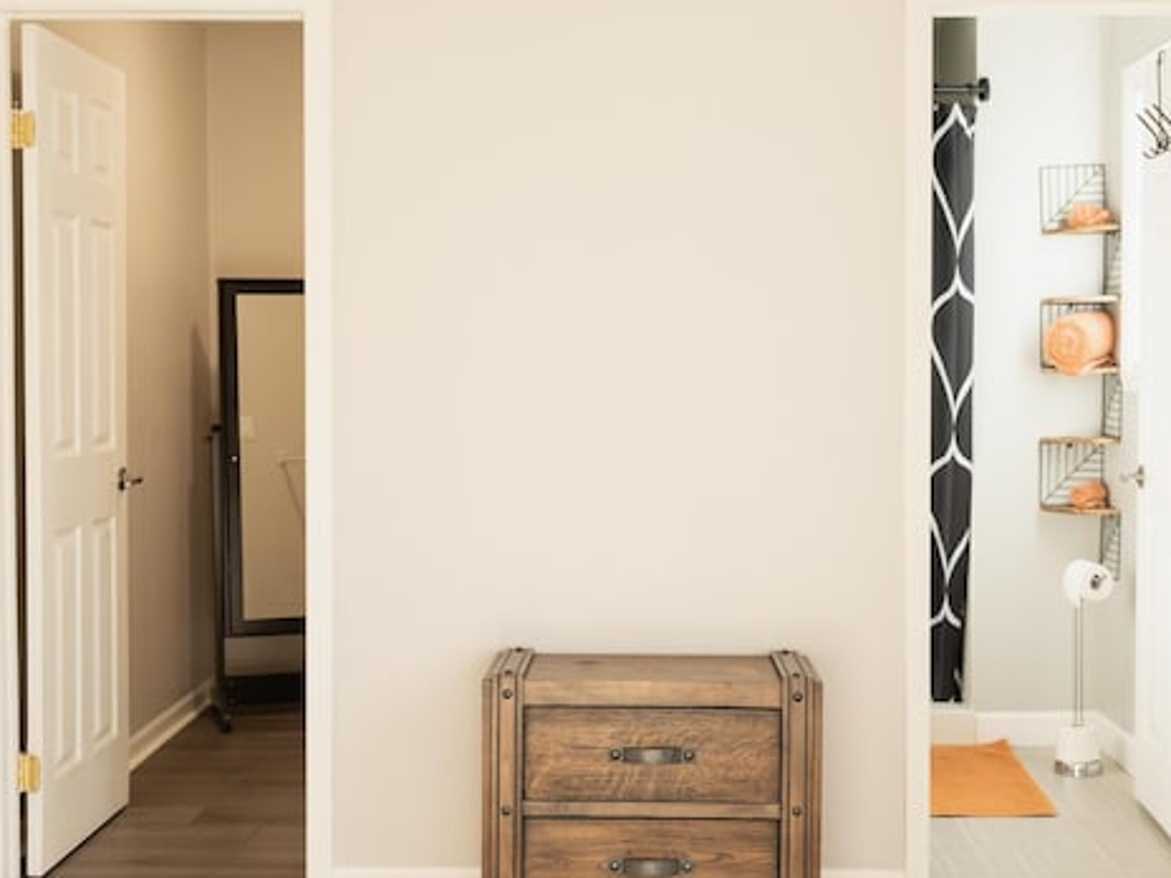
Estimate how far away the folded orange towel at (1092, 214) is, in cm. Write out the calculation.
Endpoints: (1063, 220), (1111, 213)
Actual size ≈ 15.6 cm
Size in the image = √((1111 - 1063)² + (220 - 213)²) = 49 px
Focal length ≈ 1610 px
Depth = focal length · actual size / size in the image = 1610 · 15.6 / 49 = 512.6 cm
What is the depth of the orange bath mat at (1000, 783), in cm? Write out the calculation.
Endpoints: (929, 809), (1055, 809)
Actual size ≈ 38.3 cm
Size in the image = 1055 - 929 = 126 px
Depth = focal length · actual size / size in the image = 1610 · 38.3 / 126 = 489.4 cm
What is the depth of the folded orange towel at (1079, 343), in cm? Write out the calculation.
Endpoints: (1041, 342), (1116, 342)
Actual size ≈ 23.8 cm
Size in the image = 1116 - 1041 = 75 px
Depth = focal length · actual size / size in the image = 1610 · 23.8 / 75 = 510.9 cm
